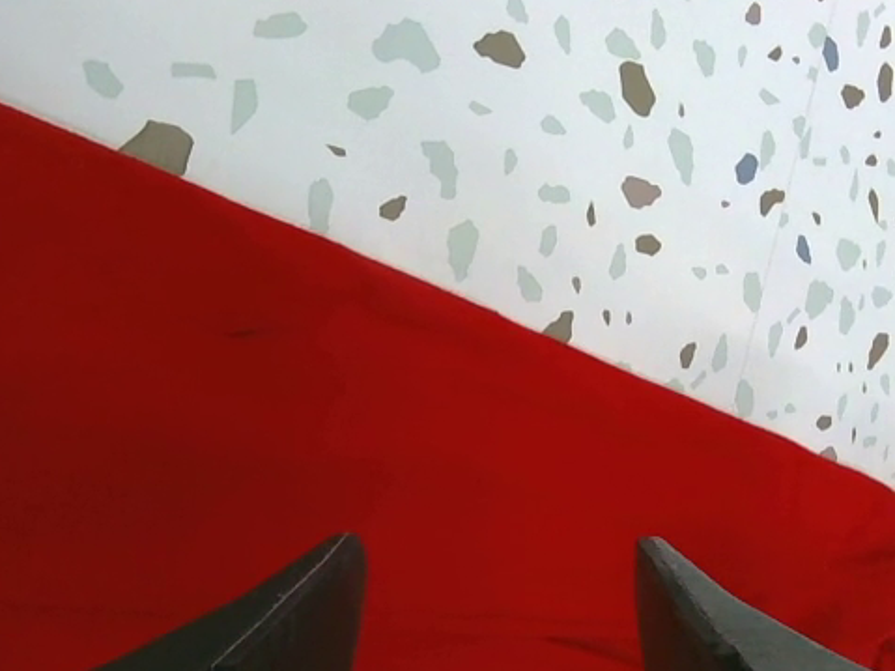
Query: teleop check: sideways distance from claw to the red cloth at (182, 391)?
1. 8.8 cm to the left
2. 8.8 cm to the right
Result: 1
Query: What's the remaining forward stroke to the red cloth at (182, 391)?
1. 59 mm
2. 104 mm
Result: 1
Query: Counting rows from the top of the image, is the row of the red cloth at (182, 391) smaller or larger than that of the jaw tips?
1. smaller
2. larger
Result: 1
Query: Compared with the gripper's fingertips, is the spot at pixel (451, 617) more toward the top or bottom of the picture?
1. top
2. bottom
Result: 2
